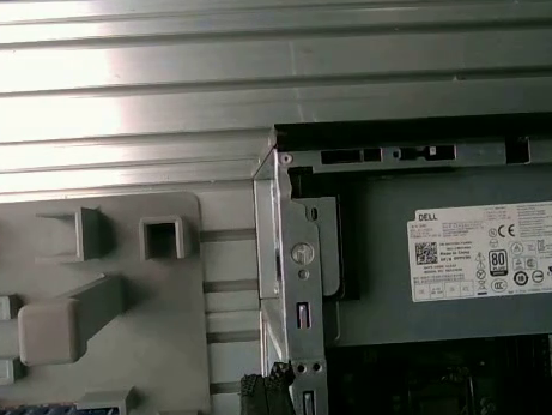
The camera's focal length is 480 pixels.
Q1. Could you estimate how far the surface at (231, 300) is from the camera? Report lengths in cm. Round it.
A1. 37 centimeters

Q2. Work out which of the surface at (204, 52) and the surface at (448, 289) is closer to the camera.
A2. the surface at (448, 289)

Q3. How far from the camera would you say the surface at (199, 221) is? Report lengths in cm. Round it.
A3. 37 centimeters

